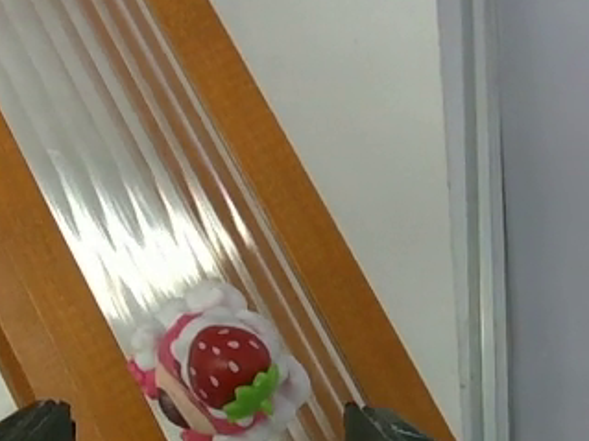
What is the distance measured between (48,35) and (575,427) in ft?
1.40

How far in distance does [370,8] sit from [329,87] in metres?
0.07

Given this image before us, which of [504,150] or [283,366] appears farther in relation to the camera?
[504,150]

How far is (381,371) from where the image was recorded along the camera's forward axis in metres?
0.24

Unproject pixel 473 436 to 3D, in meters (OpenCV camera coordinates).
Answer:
(0.132, 0.161, 0.544)

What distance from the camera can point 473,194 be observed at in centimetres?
58.2

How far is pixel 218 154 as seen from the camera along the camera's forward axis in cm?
26.0

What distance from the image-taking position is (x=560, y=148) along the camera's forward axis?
1.811ft

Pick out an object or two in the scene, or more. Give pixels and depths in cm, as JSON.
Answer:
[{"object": "orange-brown three-tier stepped shelf", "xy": [19, 272], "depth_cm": 23.7}]

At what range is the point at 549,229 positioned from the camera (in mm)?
557

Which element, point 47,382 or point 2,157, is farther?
point 47,382

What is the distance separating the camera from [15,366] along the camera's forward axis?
1.597 ft

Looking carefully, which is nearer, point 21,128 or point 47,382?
point 21,128

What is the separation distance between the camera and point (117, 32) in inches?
10.60

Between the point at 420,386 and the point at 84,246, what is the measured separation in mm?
124

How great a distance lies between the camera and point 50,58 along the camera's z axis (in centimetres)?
26.4

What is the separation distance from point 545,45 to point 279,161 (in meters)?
0.39

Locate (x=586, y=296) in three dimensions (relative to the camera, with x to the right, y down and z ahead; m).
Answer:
(0.193, 0.051, 0.504)
